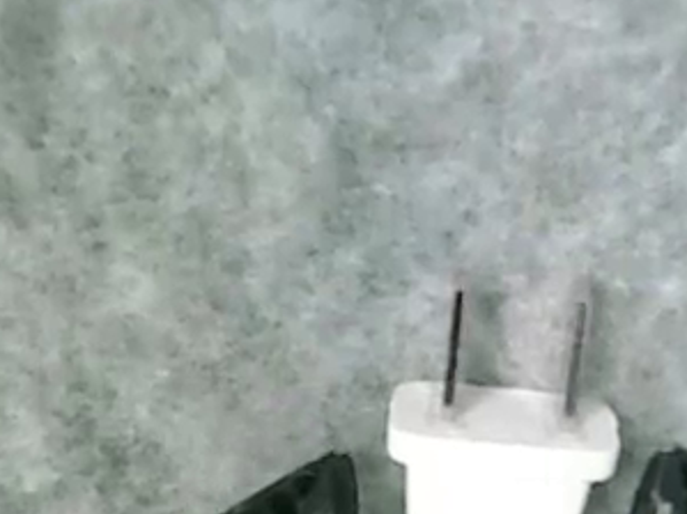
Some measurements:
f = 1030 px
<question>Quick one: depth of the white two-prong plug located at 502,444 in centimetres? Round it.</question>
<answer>12 cm</answer>
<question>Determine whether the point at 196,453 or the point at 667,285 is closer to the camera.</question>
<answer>The point at 667,285</answer>
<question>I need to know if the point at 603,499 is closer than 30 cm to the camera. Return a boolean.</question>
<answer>True</answer>
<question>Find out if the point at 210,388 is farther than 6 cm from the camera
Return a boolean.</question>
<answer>True</answer>
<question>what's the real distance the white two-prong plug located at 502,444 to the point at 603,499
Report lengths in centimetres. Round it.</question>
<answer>2 cm</answer>
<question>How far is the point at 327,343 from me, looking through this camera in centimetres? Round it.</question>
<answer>14 cm</answer>
